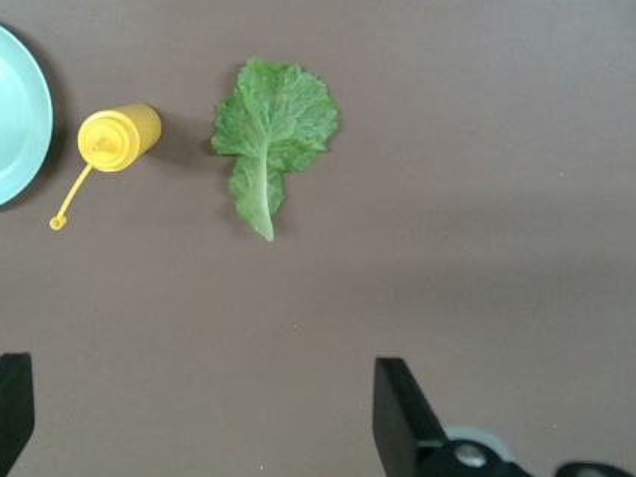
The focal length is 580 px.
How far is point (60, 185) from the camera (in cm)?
59.4
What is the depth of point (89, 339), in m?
0.619
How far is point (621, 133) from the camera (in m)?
0.585
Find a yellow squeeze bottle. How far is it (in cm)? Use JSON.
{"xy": [115, 137], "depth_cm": 43.4}
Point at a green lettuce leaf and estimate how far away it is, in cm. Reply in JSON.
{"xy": [275, 125], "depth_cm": 56.6}
